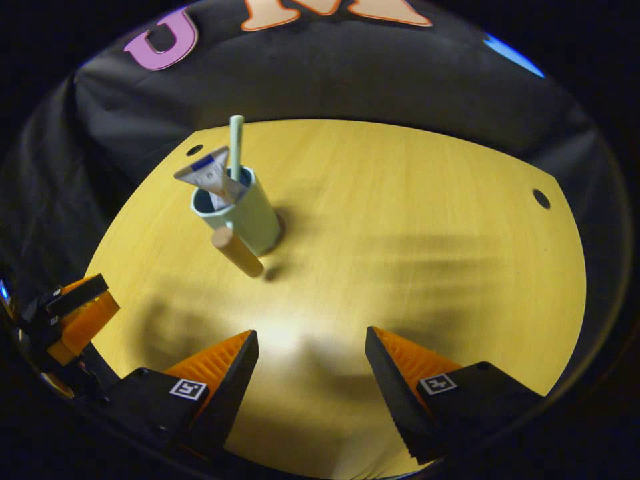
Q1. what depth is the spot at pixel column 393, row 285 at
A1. Around 21.5cm.

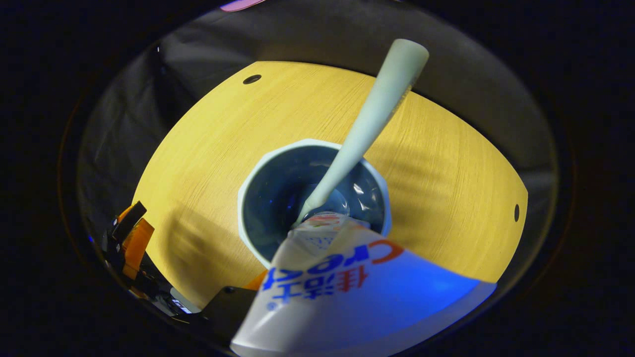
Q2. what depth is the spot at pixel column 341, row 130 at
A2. Around 23.5cm.

